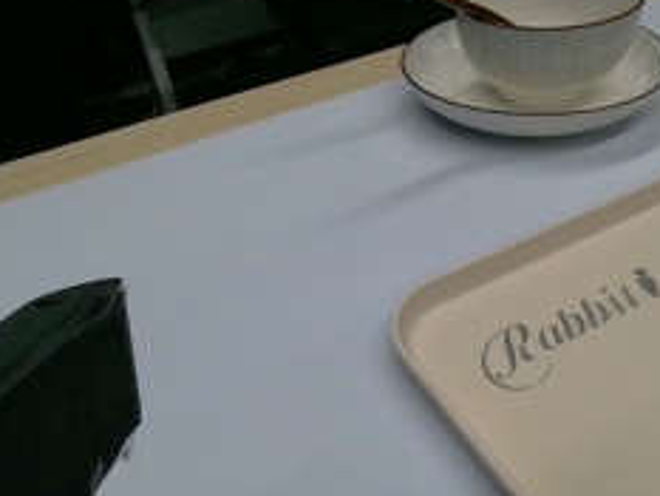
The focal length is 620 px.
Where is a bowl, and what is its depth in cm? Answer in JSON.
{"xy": [573, 7], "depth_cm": 41.8}
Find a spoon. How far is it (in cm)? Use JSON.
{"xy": [460, 7], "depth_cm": 35.3}
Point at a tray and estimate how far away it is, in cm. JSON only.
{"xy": [567, 344], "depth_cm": 26.6}
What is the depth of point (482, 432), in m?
0.236
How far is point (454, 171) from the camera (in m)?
0.377
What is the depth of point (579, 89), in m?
0.384
